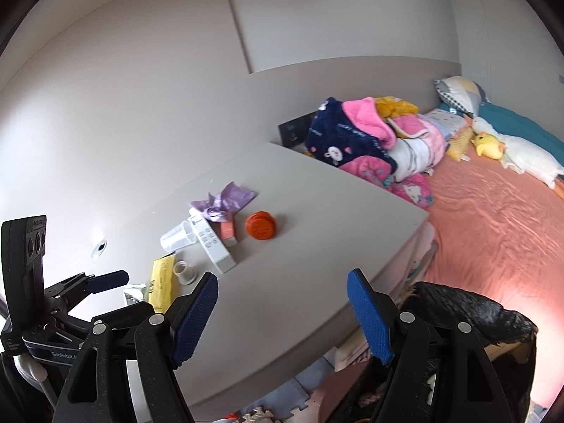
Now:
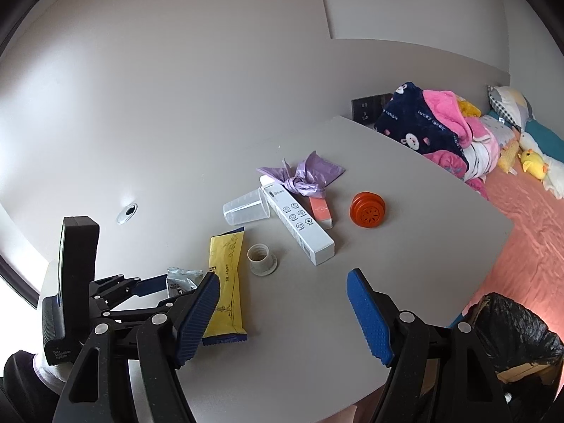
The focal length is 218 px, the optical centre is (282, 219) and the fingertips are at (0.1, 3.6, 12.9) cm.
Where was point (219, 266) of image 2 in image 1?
[156, 280]
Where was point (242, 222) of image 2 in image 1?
[176, 248]
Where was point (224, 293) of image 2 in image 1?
[159, 298]
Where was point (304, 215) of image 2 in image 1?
[212, 237]
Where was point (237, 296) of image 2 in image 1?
[168, 299]
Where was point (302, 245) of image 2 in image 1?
[211, 259]
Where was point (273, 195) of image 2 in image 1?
[195, 223]
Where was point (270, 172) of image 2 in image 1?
[196, 205]
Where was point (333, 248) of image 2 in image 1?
[232, 259]
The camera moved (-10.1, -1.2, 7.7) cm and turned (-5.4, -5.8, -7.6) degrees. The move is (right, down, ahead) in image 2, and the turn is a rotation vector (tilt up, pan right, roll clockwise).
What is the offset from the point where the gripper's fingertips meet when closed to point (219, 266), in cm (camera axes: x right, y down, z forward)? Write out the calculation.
Same point in image 1: (156, 280)
Lens distortion: too large to triangulate
Depth ≈ 23.0 cm
Right of the camera ≈ -7.0 cm
Down from the camera ≈ 5.3 cm
From the fingertips = (right, down, depth) − fingertips = (-7.0, 5.3, 23.0) − (0.1, 3.6, 12.9) = (-7.1, 1.7, 10.1) cm
Between the fingers? no
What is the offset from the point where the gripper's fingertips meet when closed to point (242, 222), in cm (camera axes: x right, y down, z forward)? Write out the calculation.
Same point in image 1: (176, 248)
Lens distortion: too large to triangulate
Depth ≈ 29.8 cm
Right of the camera ≈ -5.6 cm
Down from the camera ≈ 0.5 cm
From the fingertips = (right, down, depth) − fingertips = (-5.6, 0.5, 29.8) − (0.1, 3.6, 12.9) = (-5.7, -3.1, 16.9) cm
Between the fingers? no
